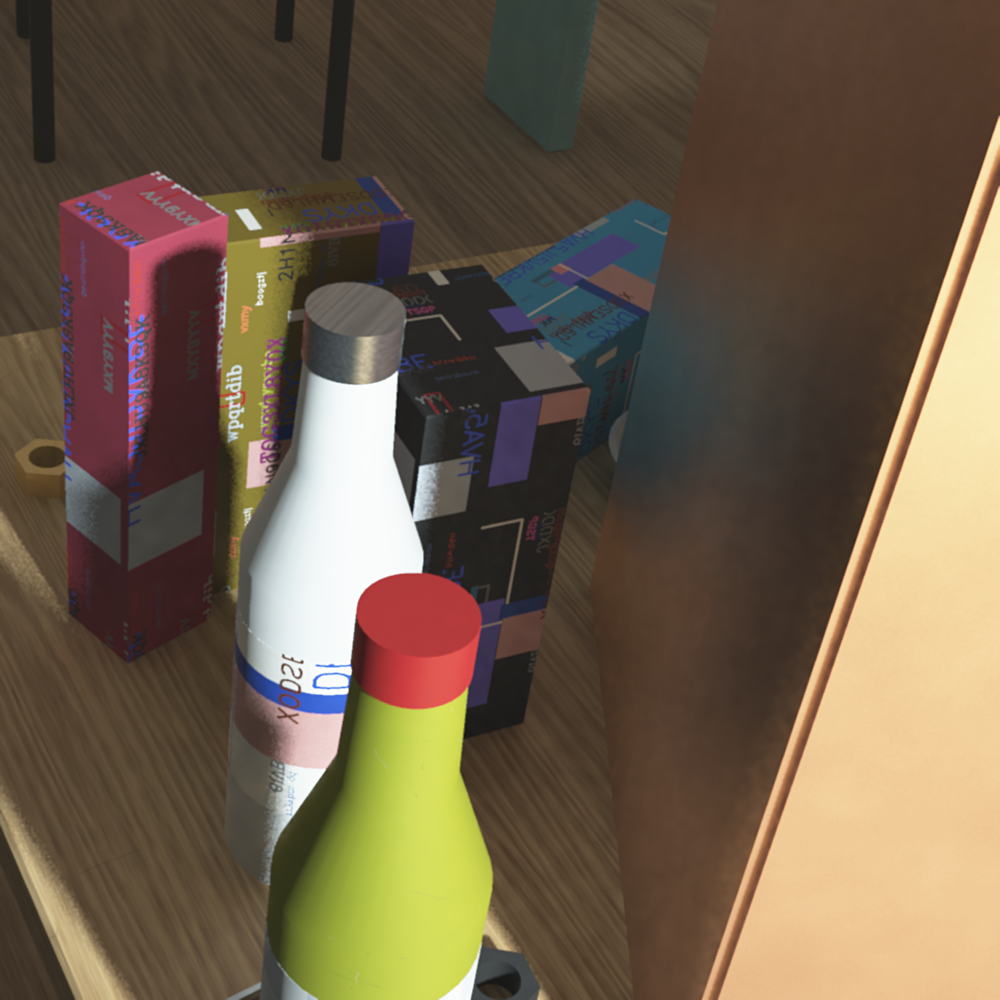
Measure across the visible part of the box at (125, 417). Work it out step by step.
Real size: about 5.8 cm
Edge pixels: (64, 419), (218, 415)
Apparent size = sqrt((218 - 64)^2 + (419 - 415)^2) = 154 px
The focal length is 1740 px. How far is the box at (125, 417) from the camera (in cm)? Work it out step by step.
Depth = focal length * real size / apparent size = 1740 * 5.8 / 154 = 65.5 cm
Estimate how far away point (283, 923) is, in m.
0.458
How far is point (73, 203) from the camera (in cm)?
61.1
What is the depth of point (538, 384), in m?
0.610
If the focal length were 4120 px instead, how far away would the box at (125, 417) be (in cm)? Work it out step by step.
Depth = focal length * real size / apparent size = 4120 * 5.8 / 154 = 155.2 cm
